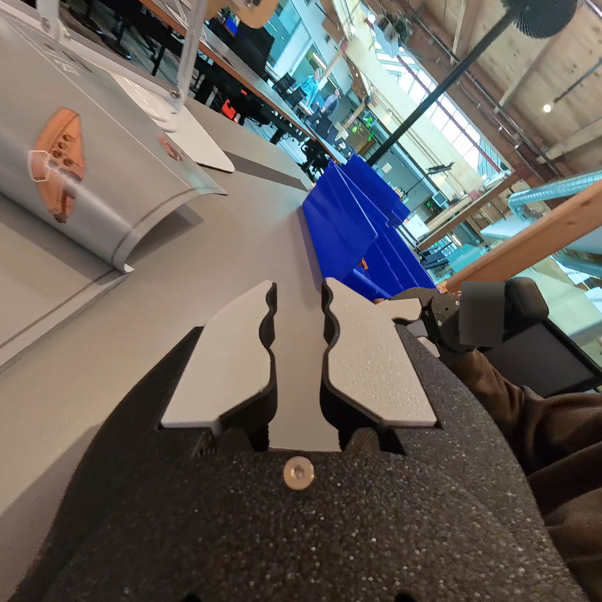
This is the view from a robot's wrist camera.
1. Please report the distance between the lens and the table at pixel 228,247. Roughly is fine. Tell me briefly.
The camera is separated from the table at pixel 228,247 by 26 cm.
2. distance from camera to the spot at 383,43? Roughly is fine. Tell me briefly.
Relative to the camera, the spot at 383,43 sits at a depth of 487 cm.
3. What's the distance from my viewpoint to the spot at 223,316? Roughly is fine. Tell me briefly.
The spot at 223,316 sits 10 cm from the camera.
